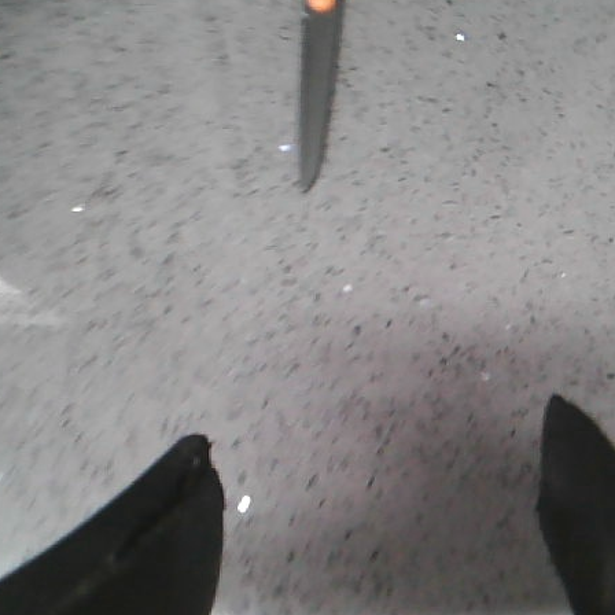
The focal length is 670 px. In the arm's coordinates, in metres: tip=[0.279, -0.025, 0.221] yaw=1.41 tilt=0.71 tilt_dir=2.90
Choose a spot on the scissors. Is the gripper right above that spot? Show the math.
Scissors: pixel (323, 52)
Where the gripper would land: (365, 508)
Offset right in the image ≈ -0.015 m
Offset up in the image ≈ 0.173 m
Image right, in the arm's axes = (cos(yaw), sin(yaw)) = (cos(1.41), sin(1.41)) = (0.160, 0.987)
Image up, in the arm's axes = (-sin(yaw), cos(yaw)) = (-0.987, 0.160)
Move = offset right × image right + offset up × image up = -0.015 × (0.160, 0.987) + 0.173 × (-0.987, 0.160) = (-0.173, 0.013) m
Goal = tip + move = (0.279, -0.025) + (-0.173, 0.013) = (0.106, -0.012) m
Length of the move = √((-0.173)² + 0.013²) = 0.173 m
Lined up (within 0.02 m)? 0.173 ≥ 0.02, so no
